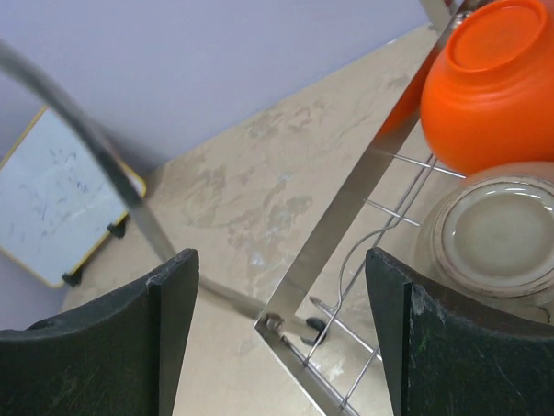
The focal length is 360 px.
The pale bowl seen at (503, 236) and the spot at pixel (426, 79): distance? -> 13.0 cm
From the camera's point of view, is the spot at pixel (426, 79) or the pale bowl seen at (503, 236) farther away? -> the spot at pixel (426, 79)
I want to know how far the orange bowl seen at (503, 80) is from the camera. -> 17.5 cm
Distance of the spot at pixel (37, 257) from the lens? -> 68.5 cm
If you measured straight from the orange bowl seen at (503, 80) to the spot at pixel (98, 237) with a ruler, what would you get? -> 67.3 cm
